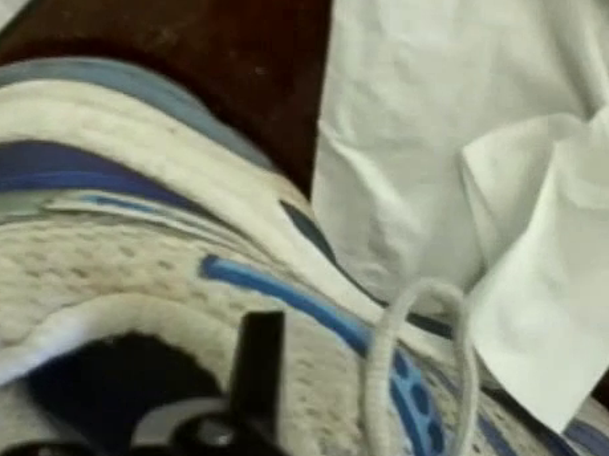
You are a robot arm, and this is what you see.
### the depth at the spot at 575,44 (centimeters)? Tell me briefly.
In this image, the depth of the spot at 575,44 is roughly 22.1 cm.

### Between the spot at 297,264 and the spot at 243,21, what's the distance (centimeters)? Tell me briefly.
Measured point to point, the spot at 297,264 and the spot at 243,21 are 6.2 cm apart.

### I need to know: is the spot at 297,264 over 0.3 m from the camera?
Nope.

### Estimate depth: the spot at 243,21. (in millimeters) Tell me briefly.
The camera is separated from the spot at 243,21 by 239 mm.

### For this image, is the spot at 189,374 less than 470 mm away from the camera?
Yep.

